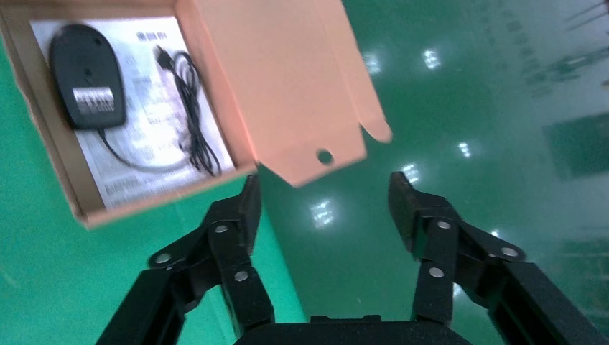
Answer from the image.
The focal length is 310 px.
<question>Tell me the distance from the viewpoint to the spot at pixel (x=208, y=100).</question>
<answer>about 410 mm</answer>
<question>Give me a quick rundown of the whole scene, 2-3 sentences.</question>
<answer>An open cardboard box sits at the upper left on a green surface, holding a black corded device with its cable bundled on top of a printed sheet. Two black gripper fingers reach in from the bottom edge, open and with nothing between them. The right side is a darker, glossy green area with bright light reflections.</answer>
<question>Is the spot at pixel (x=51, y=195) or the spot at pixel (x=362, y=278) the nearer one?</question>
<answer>the spot at pixel (x=51, y=195)</answer>
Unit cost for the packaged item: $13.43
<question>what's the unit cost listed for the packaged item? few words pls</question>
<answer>$13.43 per unit</answer>
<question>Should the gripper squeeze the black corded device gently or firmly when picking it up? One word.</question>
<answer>Gently</answer>
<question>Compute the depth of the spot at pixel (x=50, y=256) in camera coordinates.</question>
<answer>about 285 mm</answer>
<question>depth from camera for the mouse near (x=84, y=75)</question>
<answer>about 325 mm</answer>
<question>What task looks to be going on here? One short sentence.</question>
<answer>The gripper seems to be packing or unpacking a corded device in a cardboard box.</answer>
